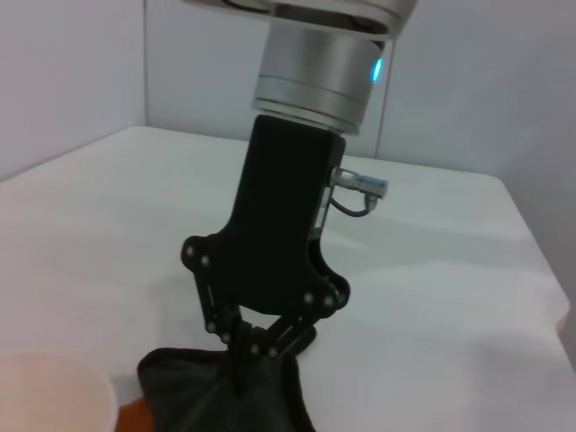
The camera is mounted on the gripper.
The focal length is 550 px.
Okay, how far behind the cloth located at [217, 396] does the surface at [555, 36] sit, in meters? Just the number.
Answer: 0.438
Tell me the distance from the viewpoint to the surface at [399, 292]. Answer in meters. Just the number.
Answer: 0.476
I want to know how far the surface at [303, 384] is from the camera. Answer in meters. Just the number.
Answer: 0.351
